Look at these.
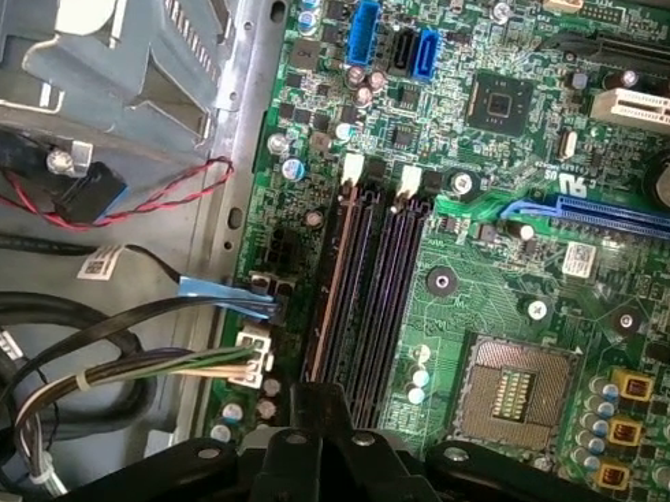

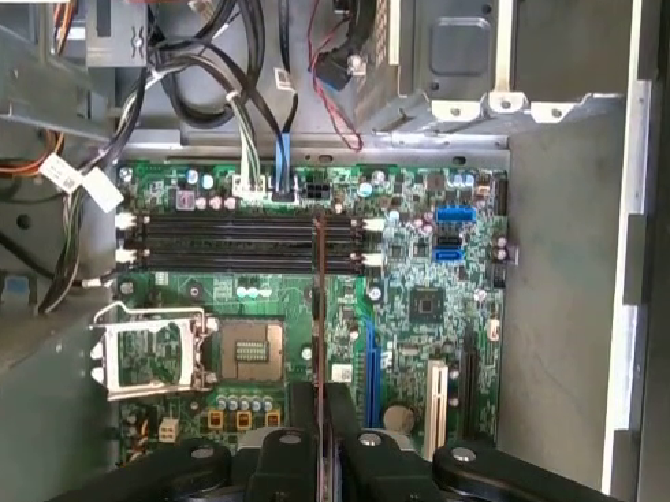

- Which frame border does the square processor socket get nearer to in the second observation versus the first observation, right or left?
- left
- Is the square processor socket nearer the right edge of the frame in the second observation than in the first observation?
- no
